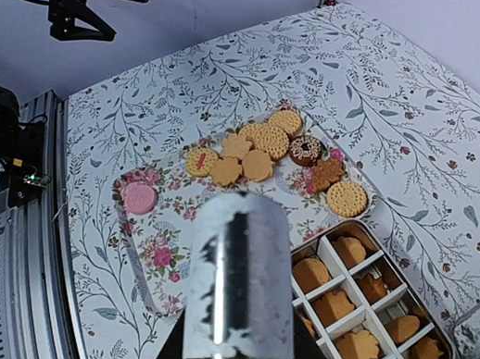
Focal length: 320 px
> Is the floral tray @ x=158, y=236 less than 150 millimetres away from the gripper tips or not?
no
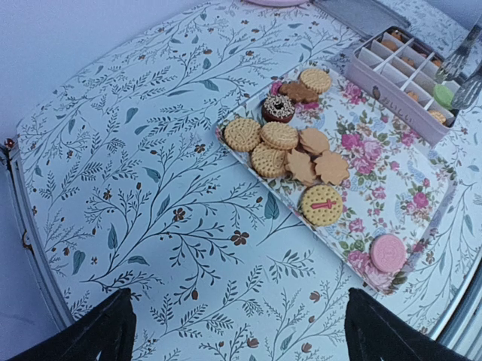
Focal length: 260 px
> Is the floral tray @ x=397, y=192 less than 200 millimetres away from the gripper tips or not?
no
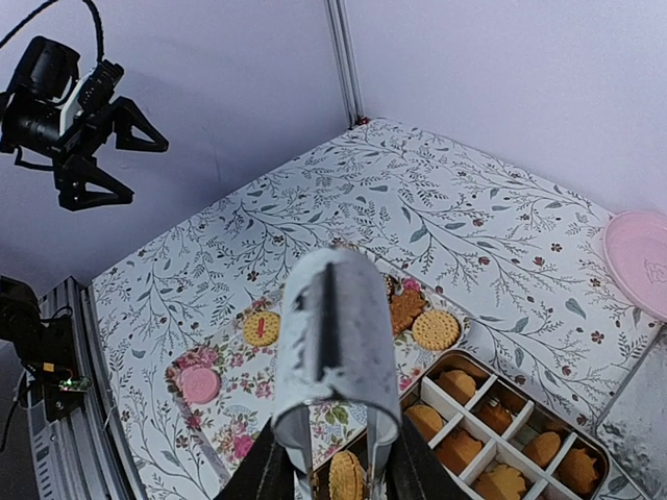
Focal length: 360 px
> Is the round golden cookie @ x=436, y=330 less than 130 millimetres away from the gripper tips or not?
no
